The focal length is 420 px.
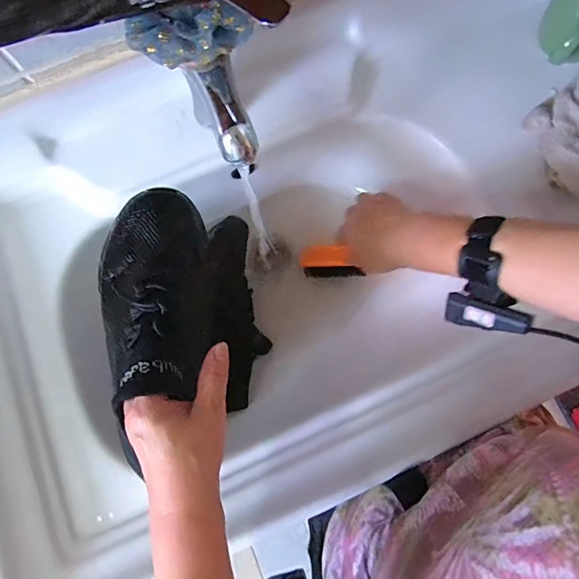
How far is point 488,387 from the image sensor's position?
41.0 centimetres

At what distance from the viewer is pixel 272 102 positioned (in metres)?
0.47

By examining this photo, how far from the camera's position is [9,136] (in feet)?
1.38

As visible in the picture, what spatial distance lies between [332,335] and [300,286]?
7.7 cm

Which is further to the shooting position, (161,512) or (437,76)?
(437,76)

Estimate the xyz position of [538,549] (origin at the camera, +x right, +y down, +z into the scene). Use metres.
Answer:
(0.105, 0.107, 0.193)

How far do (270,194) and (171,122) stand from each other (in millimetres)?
165

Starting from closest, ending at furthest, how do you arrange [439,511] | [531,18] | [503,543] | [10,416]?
[503,543] → [439,511] → [10,416] → [531,18]

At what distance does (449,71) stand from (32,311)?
0.55 m

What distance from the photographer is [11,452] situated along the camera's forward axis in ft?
1.33

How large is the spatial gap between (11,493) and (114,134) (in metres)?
0.36

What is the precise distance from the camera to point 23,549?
39.1 centimetres

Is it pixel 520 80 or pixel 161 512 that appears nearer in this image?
pixel 161 512

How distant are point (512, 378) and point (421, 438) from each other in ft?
0.33

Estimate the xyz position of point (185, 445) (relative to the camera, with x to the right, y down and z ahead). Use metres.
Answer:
(-0.070, 0.101, 0.292)

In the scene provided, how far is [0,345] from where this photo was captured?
1.401 ft

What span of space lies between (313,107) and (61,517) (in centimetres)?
49.1

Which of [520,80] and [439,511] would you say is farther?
[520,80]

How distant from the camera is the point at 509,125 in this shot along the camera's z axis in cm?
49.3

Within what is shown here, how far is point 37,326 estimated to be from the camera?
1.452ft

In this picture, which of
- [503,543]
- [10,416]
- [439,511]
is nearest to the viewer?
[503,543]

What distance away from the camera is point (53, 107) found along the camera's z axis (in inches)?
16.56

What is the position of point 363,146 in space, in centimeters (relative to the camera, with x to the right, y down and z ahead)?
(9.2, -18.3, 51.0)
